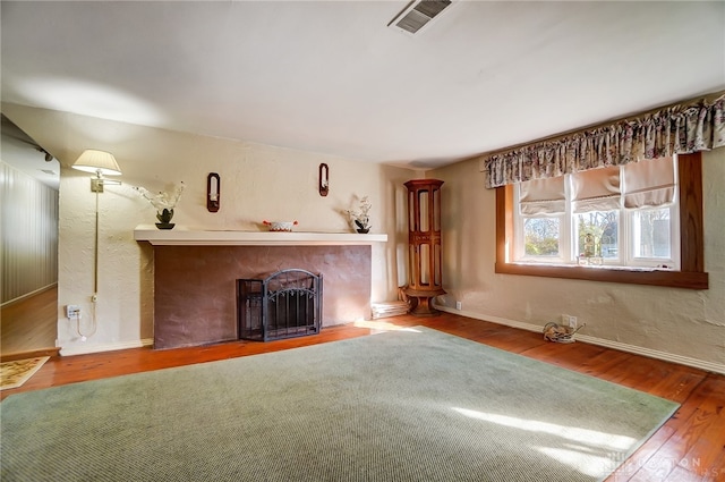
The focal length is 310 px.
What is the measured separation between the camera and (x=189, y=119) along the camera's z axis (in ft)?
10.2

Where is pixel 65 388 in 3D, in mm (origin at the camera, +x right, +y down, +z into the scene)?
(-2156, 1068, 2246)

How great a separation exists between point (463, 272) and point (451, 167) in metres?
1.67

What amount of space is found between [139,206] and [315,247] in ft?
6.44

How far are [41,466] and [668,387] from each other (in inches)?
151

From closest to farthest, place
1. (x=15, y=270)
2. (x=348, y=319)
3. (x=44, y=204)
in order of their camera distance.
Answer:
(x=348, y=319), (x=15, y=270), (x=44, y=204)

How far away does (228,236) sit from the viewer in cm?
336

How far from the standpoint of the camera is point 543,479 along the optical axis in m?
1.38

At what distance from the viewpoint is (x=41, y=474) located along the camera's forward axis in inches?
54.9

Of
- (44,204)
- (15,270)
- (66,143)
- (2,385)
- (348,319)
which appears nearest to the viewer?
(2,385)

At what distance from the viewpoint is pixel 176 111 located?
9.59 feet

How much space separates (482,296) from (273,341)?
2903 millimetres

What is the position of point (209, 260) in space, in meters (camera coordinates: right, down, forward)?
(-1.71, 0.21, 3.44)

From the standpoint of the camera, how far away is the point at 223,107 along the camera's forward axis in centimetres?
283

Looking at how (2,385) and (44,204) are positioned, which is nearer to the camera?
(2,385)

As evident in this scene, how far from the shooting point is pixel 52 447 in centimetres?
157

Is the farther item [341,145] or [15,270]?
[15,270]

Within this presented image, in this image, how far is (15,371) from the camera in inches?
101

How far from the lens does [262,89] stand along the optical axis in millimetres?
2480

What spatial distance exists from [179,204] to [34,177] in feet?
15.8

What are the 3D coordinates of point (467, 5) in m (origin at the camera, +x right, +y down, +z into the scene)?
(0.54, -1.21, 1.59)

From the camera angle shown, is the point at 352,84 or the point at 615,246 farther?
the point at 615,246

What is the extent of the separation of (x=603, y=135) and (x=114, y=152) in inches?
195
